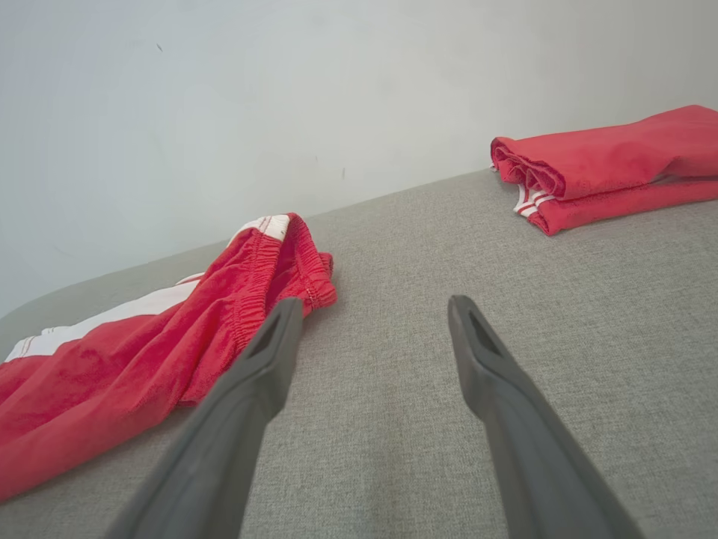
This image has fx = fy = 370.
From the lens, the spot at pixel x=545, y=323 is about 0.199 meters away.
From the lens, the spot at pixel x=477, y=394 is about 0.081 meters away.
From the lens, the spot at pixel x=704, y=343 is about 0.159 meters away.
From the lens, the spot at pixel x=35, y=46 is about 0.588 meters away.
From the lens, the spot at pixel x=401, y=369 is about 0.205 meters away.
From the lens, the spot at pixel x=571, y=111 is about 0.553 meters away.
